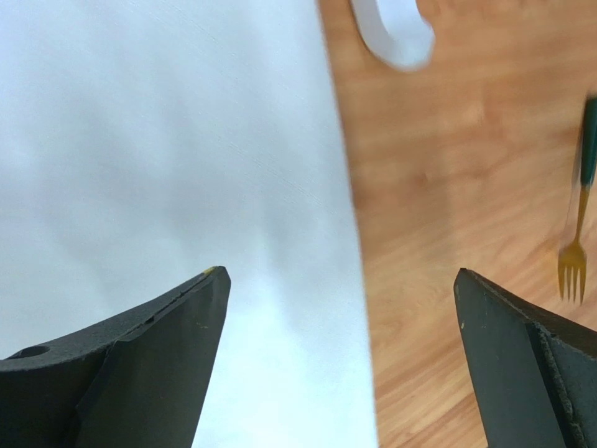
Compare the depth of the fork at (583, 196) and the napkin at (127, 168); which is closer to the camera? Between the fork at (583, 196) and the napkin at (127, 168), the one closer to the camera is the napkin.
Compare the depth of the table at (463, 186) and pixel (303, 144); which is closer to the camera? Between the table at (463, 186) and pixel (303, 144), the one closer to the camera is pixel (303, 144).
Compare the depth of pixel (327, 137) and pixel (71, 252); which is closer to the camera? Between pixel (327, 137) and pixel (71, 252), the one closer to the camera is pixel (71, 252).
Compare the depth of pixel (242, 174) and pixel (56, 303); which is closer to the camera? Between pixel (242, 174) and pixel (56, 303), the one closer to the camera is pixel (56, 303).
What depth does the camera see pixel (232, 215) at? From the viewpoint of this photo, pixel (232, 215) is 208 mm away.
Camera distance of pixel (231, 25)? Pixel (231, 25) sits 194 mm from the camera.
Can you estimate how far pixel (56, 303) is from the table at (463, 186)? The distance from the table at (463, 186) to pixel (56, 303) is 249 mm.
